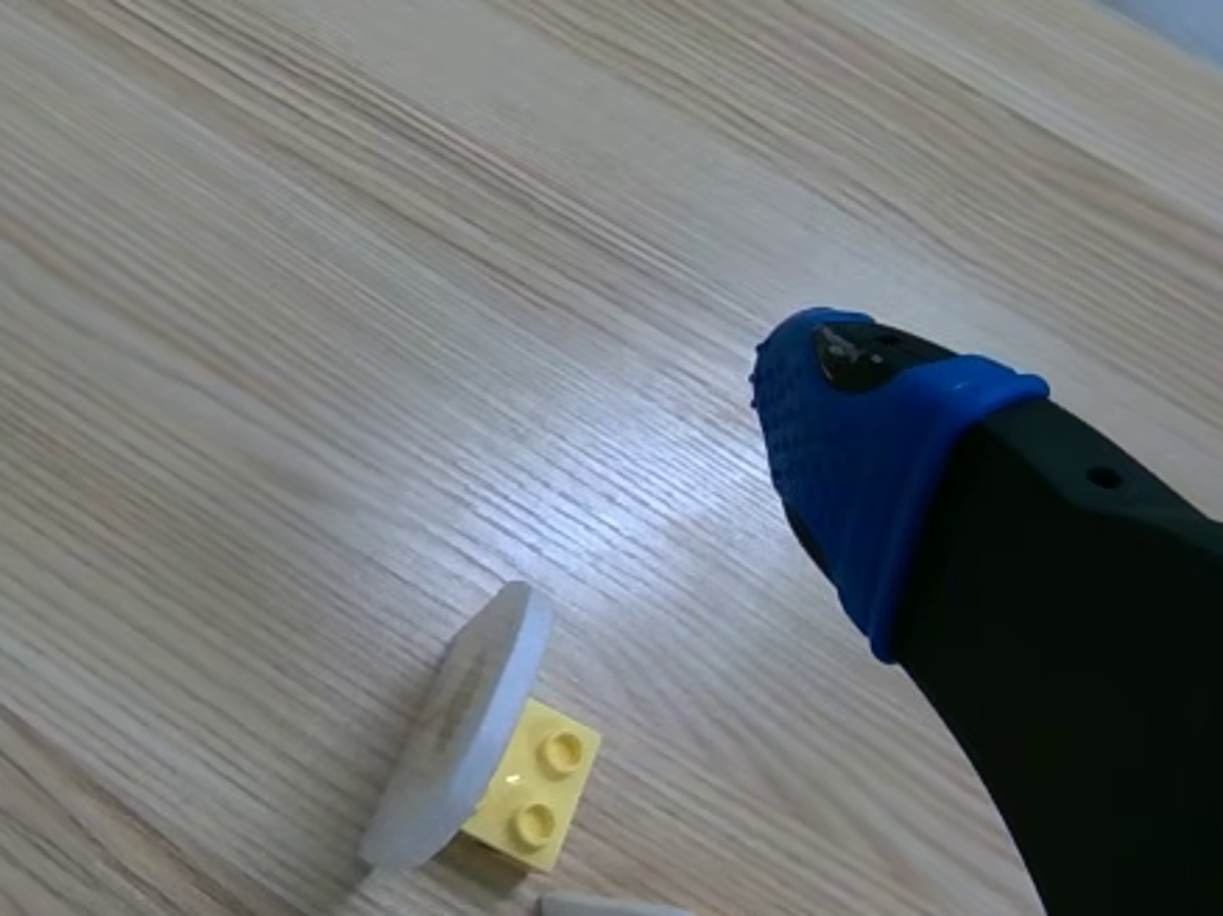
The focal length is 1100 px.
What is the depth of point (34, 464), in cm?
27.1
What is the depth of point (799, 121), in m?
0.36
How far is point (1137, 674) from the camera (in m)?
0.07
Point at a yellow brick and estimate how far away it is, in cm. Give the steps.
Location: (526, 786)
Endpoints: (504, 855), (574, 718)
Span in the image = sqrt((574 - 504)^2 + (855 - 718)^2) = 154 px
True span ≈ 3.2 cm
Distance = focal length * true span / span in the image = 1100 * 3.2 / 154 = 22.9 cm
